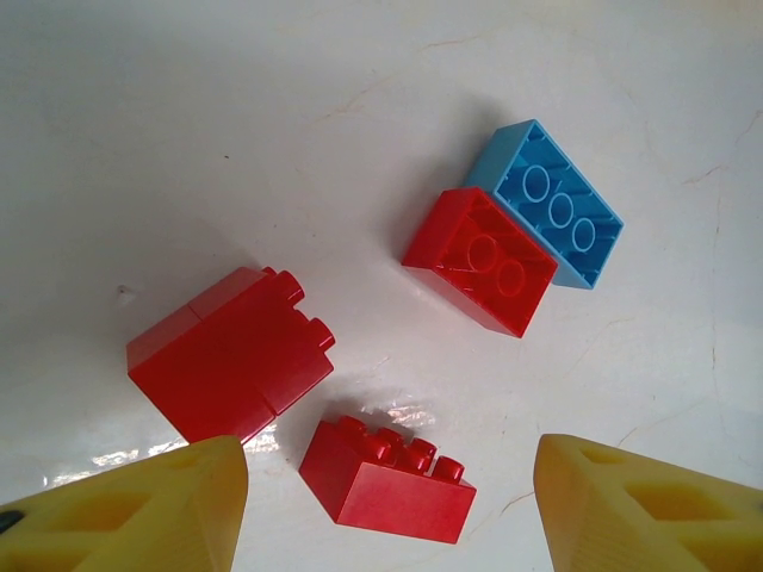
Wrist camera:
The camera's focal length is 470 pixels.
A horizontal scan of the image sees the small red lego at (388, 480) before the upturned blue lego at (545, 203). At which edge, left or right, does the scan finish?

Right.

What sign is the upturned blue lego at (545, 203)'s horizontal offset from centre if rightward counts as positive, negative or positive?

Positive.

Trimming the image from the bottom edge upward, which of the upturned red lego at (479, 257) or the small red lego at (388, 480) stays visible longer?

The upturned red lego.

